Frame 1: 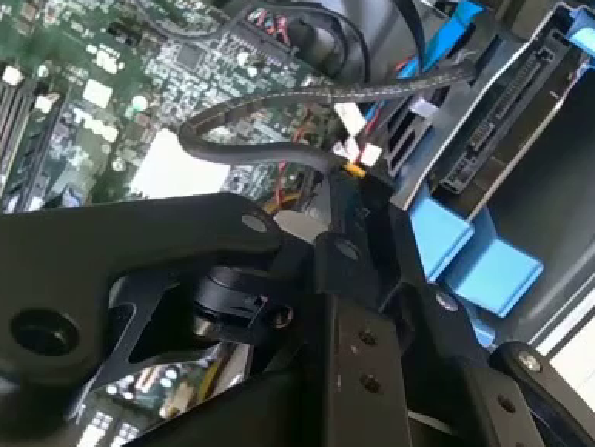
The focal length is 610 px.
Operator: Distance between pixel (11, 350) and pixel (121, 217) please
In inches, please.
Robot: 1.3 inches
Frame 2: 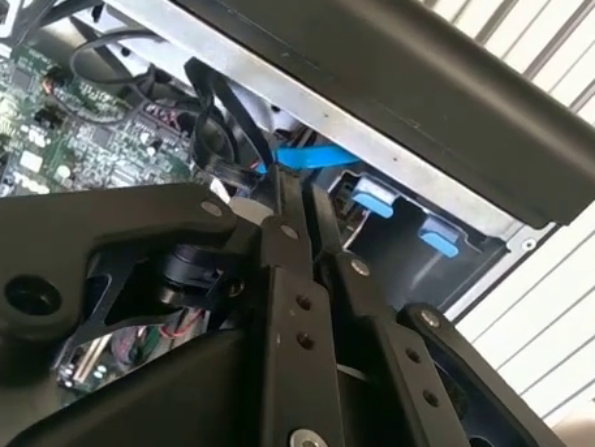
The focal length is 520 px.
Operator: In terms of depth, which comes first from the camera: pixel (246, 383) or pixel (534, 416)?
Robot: Pixel (246, 383)
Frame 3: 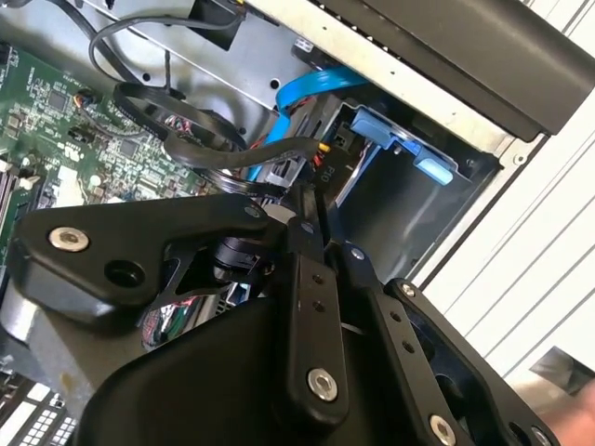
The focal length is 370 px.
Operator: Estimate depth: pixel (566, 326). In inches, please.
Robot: 15.3 inches
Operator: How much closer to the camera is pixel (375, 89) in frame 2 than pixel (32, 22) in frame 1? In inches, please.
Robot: 6.8 inches
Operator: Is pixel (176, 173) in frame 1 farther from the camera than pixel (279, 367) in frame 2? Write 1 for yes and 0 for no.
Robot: 1
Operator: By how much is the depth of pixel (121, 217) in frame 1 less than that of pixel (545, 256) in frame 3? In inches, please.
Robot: 9.9 inches
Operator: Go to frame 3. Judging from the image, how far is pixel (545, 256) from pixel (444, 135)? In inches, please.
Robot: 10.8 inches
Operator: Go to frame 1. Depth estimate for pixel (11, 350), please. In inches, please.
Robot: 2.7 inches
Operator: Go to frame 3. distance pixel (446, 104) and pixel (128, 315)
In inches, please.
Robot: 4.8 inches
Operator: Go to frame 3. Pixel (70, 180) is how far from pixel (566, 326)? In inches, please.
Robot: 19.8 inches
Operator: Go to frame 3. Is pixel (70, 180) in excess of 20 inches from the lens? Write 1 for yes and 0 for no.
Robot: 0
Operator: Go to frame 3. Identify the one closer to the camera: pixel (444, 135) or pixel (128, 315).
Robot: Pixel (128, 315)
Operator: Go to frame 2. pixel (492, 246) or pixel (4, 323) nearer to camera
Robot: Pixel (4, 323)
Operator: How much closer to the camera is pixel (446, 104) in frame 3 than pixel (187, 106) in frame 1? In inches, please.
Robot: 8.4 inches
